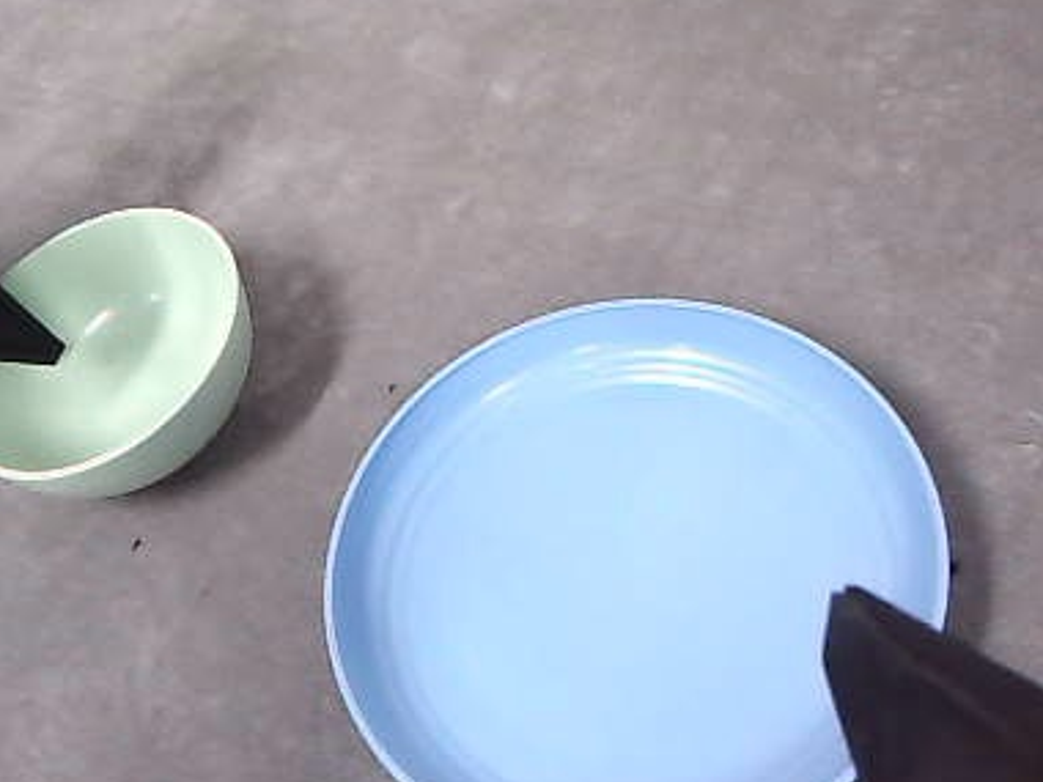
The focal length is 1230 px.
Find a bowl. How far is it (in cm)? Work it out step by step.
Position in the image: (116, 352)
Endpoints: (29, 487), (195, 218)
Apparent size = sqrt((195 - 29)**2 + (487 - 218)**2) = 316 px
True size ~ 13.6 cm
Distance = focal length * true size / apparent size = 1230 * 13.6 / 316 = 52.9 cm
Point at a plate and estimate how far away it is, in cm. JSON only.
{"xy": [638, 569], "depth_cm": 41.6}
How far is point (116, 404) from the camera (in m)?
0.550
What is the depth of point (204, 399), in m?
0.482
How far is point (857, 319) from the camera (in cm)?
44.7
